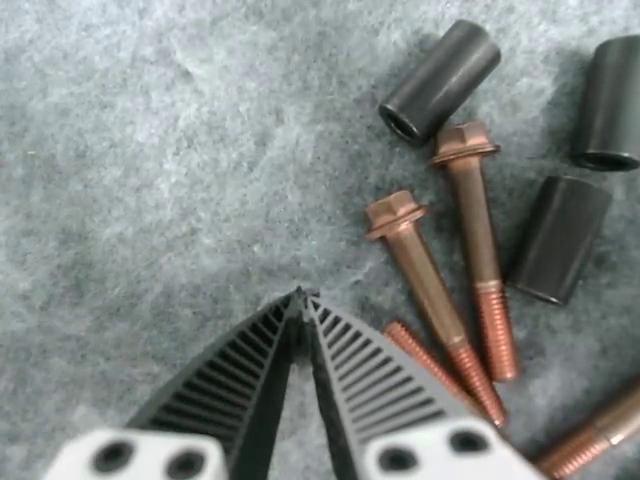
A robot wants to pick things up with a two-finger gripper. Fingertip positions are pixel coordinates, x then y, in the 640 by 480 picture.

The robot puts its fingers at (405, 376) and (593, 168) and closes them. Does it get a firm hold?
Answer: No

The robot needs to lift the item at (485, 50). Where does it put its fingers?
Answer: [[355, 182], [602, 270]]

